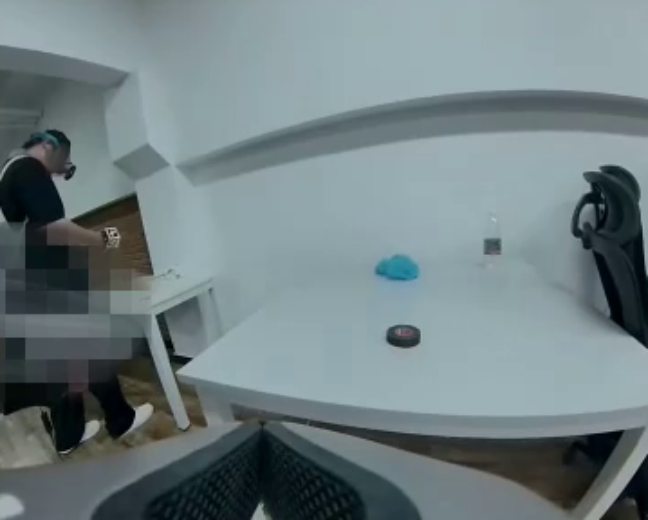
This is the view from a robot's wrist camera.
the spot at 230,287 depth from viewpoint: 1.7 meters
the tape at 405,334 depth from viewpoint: 0.6 meters
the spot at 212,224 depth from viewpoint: 1.7 meters
